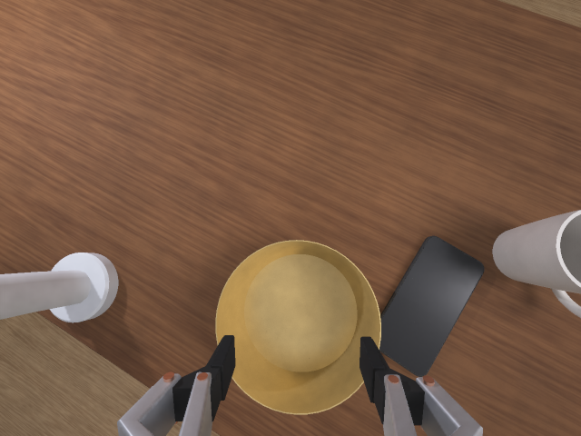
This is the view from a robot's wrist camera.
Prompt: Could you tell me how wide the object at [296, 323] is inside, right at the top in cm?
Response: 16

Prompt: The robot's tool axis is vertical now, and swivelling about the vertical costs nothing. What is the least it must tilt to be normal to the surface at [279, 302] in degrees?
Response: 0

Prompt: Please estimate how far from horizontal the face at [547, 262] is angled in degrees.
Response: 88

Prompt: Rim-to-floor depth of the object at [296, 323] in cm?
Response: 7

